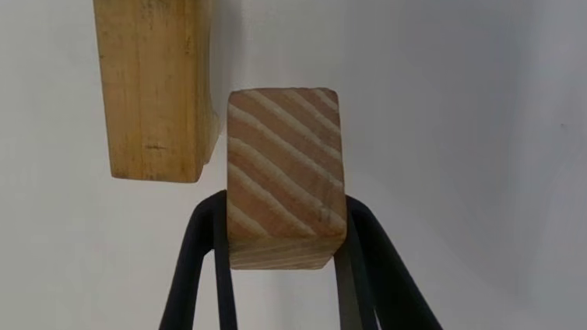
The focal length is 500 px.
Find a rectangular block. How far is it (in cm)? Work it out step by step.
Location: (286, 173)
Endpoints: (286, 88), (286, 268)
Size in the image = 268 − 88 = 180 px
Physical size ≈ 4.2 cm
Distance from the camera = focal length × physical size / size in the image = 500 × 4.2 / 180 = 11.7 cm
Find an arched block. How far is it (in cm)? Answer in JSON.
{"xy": [150, 76], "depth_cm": 14.5}
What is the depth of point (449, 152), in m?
0.194
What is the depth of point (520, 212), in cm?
20.3
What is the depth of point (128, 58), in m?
0.143
